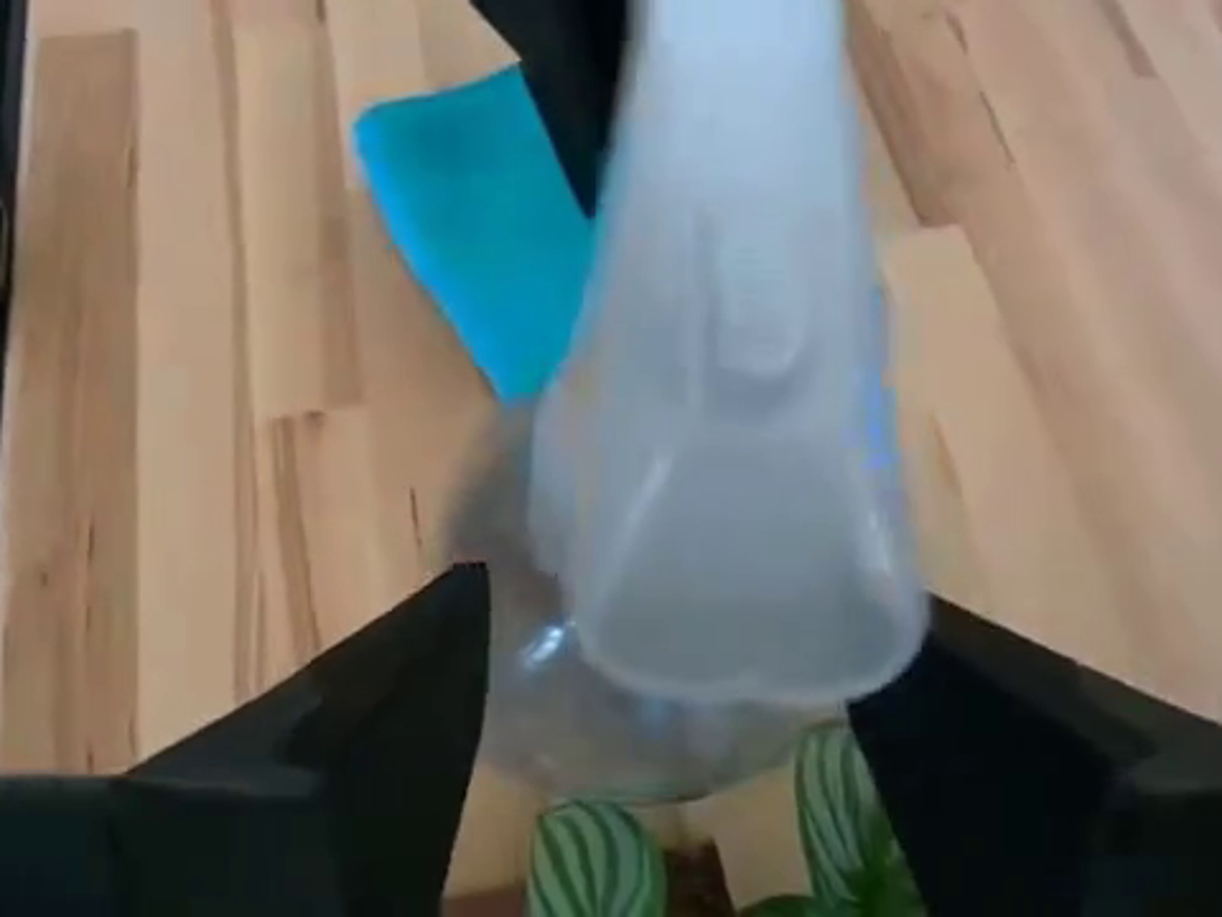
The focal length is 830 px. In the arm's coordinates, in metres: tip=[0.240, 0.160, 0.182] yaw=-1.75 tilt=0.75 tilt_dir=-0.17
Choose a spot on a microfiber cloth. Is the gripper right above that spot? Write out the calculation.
Microfiber cloth: pixel (484, 220)
Going straight down, the gripper lands at: (675, 603)
Error right in the picture ~ -0.059 m
Error up in the picture ~ 0.201 m
Picture right, in the arm's axes = (cos(yaw), sin(yaw)) = (cos(-1.75), sin(-1.75)) = (-0.178, -0.984)
Picture up, in the arm's axes = (-sin(yaw), cos(yaw)) = (0.984, -0.178)
Move = error right * picture right + error up * picture up = -0.059 * (-0.178, -0.984) + 0.201 * (0.984, -0.178) = (0.208, 0.022) m
New position = tip + move = (0.240, 0.160) + (0.208, 0.022) = (0.448, 0.182) m
Distance to move = sqrt(0.208**2 + 0.022**2) = 0.209 m
Lined up (within 0.02 m)? 0.209 >= 0.02, so no
